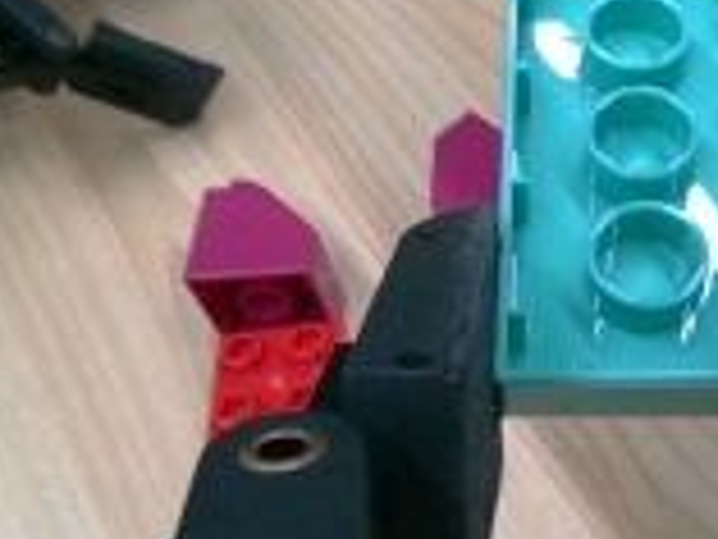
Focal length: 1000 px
- How much distance separates the camera from the point at <262, 235>?
- Its depth is about 25.5 cm.
- Which is nearer in depth, the point at <615, 449> or the point at <221, 93>?
- The point at <615, 449> sits closer.
- Is the gap between the camera and the point at <276, 509> smaller than 20 cm? Yes or no?
- yes
- What's the depth of the point at <93, 340> in this frame?
- I'd estimate 28.9 cm.
- Quick one: depth of the point at <628, 116>?
- It's about 11.4 cm away.
- I want to know how far the point at <221, 93> is from the point at <276, 509>.
- Roughly 28.4 cm.
- Along the viewing direction, how far away is the point at <619, 527>?
- Looks like 21.8 cm.
- Distance of the point at <93, 340> relative to the point at <619, 527>?
- Roughly 15.1 cm in a straight line.
